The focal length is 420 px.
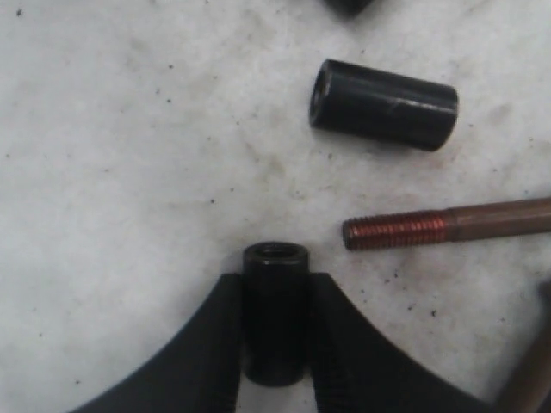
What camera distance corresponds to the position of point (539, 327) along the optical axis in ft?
0.427

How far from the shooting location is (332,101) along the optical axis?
0.101 metres

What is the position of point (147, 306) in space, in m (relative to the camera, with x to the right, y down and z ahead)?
(-0.036, 0.034, 0.119)

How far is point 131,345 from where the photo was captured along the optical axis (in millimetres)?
121

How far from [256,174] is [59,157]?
5.2 centimetres

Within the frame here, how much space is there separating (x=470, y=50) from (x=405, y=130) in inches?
1.35

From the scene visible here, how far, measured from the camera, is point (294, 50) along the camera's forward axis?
0.113m

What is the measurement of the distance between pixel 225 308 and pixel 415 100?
0.218 ft

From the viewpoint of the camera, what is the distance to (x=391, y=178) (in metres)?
0.120

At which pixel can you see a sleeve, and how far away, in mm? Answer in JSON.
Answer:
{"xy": [273, 292], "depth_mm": 106}

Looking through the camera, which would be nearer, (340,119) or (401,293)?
(340,119)

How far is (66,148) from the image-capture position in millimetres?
112

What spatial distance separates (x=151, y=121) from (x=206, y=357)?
0.210 ft

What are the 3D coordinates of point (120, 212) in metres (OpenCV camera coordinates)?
(-0.043, 0.007, 0.115)

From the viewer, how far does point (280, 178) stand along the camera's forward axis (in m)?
0.118

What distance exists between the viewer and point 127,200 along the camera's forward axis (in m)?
0.115
